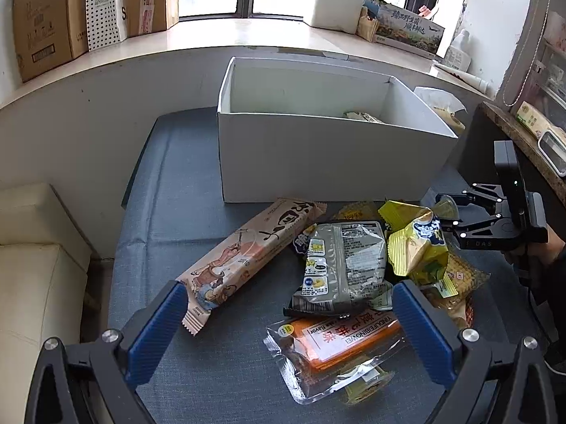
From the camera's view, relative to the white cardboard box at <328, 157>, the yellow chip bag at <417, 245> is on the right.
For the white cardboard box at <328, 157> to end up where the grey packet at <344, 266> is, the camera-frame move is 1 centimetre right, 11 centimetres down and 5 centimetres back.
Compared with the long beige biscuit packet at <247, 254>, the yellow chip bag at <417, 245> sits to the right in the photo.
